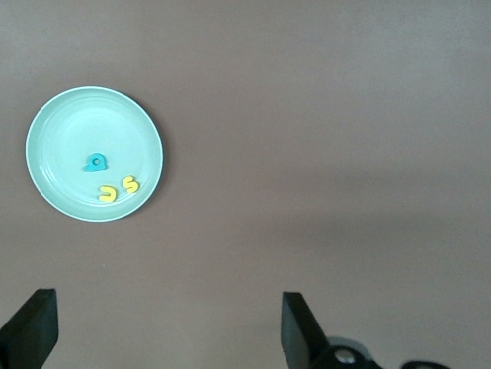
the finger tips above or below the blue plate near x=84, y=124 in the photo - below
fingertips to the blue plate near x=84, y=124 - 17.5 in
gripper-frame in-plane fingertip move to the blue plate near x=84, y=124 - left 6.0 in; up 2.6 in
